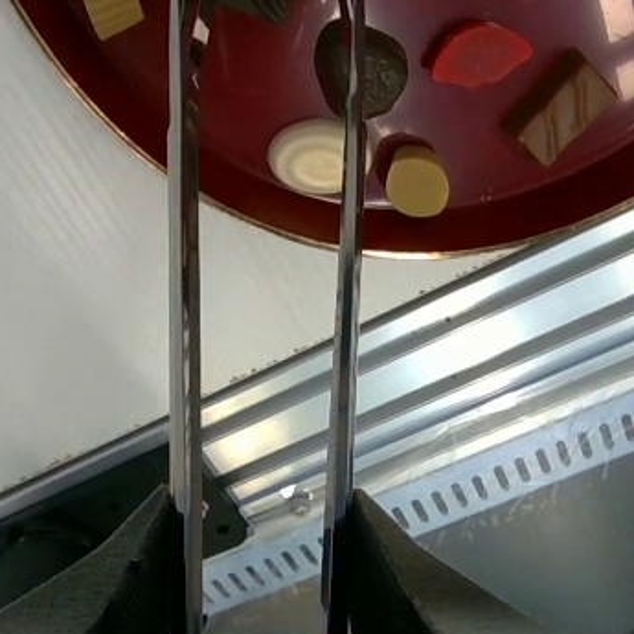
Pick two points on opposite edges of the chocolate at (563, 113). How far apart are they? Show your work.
Physical size ≈ 2.4 cm
Opposite edges: (534, 84), (581, 131)
Size in the image = √((581 - 534)² + (131 - 84)²) = 66 px
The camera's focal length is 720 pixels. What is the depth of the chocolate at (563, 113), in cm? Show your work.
Depth = focal length · physical size / size in the image = 720 · 2.4 / 66 = 26.2 cm
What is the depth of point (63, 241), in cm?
29.3
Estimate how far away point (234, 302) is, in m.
0.311
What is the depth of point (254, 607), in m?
0.421
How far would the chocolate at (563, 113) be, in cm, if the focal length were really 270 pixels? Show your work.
Depth = focal length · physical size / size in the image = 270 · 2.4 / 66 = 9.8 cm
